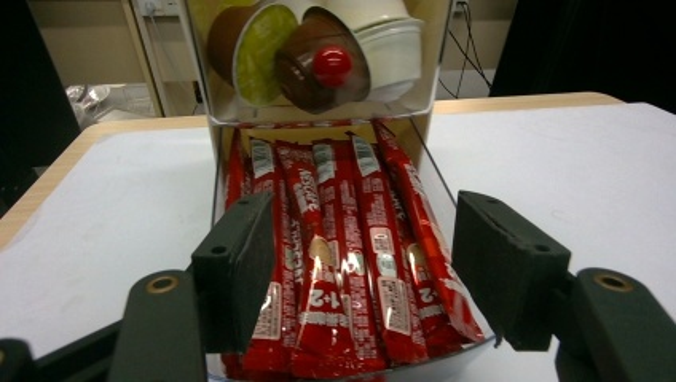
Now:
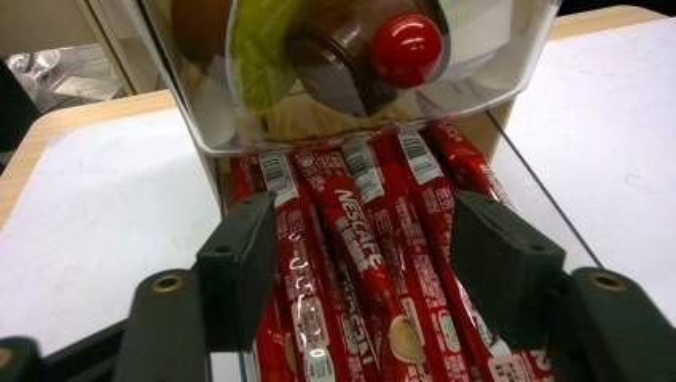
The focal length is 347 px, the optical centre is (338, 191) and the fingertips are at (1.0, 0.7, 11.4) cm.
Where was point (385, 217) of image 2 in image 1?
[331, 191]
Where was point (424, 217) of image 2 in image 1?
[360, 194]
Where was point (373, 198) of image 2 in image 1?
[326, 179]
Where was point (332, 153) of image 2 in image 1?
[304, 150]
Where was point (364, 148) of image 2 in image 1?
[327, 149]
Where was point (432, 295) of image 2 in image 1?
[352, 240]
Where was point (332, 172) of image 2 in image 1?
[300, 160]
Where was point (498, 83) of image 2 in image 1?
[416, 105]
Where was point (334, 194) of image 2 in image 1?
[297, 171]
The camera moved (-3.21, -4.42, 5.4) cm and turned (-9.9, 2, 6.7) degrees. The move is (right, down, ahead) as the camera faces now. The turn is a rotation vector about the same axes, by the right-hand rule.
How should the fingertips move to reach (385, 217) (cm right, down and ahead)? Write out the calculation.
In image 1: (331, 191)
Lens distortion: small
Without the rotation = (331, 191) rotated by (9.9, -2, -6.7) degrees = (315, 132)
Parallax in y = 132 - 217 = -85 px
Pixels from centre = 132 - 191 = -59 px
Depth = (focal length · move down - pixels from centre · move ahead) / parallax = (347 · (-4.42) - (-59) · 5.4) / (-85) = (-1533.74 - (-318.6)) / (-85) = -1215.14 / (-85) = 14.3 cm
Right of the camera = (x - centre x) · depth / focal length = (385 - 338) · 14.3 / 347 = 1.9 cm
Down from the camera = (y - centre y) · depth / focal length = (217 - 191) · 14.3 / 347 = 1.1 cm
Offset = (right, down, depth) - fingertips = (1.9, 1.1, 14.3) - (1.0, 0.7, 11.4) = (0.9, 0.4, 2.9) cm
Between the fingers? no
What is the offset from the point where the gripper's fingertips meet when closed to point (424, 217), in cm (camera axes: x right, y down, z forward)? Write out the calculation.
In image 1: (360, 194)
Lens distortion: small
Without the rotation = (360, 194) rotated by (9.9, -2, -6.7) degrees = (345, 132)
Parallax in y = 132 - 217 = -85 px
Pixels from centre = 132 - 191 = -59 px
Depth = (focal length · move down - pixels from centre · move ahead) / parallax = (347 · (-4.42) - (-59) · 5.4) / (-85) = (-1533.74 - (-318.6)) / (-85) = -1215.14 / (-85) = 14.3 cm
Right of the camera = (x - centre x) · depth / focal length = (424 - 338) · 14.3 / 347 = 3.5 cm
Down from the camera = (y - centre y) · depth / focal length = (217 - 191) · 14.3 / 347 = 1.1 cm
Offset = (right, down, depth) - fingertips = (3.5, 1.1, 14.3) - (1.0, 0.7, 11.4) = (2.5, 0.4, 2.9) cm
Between the fingers? no
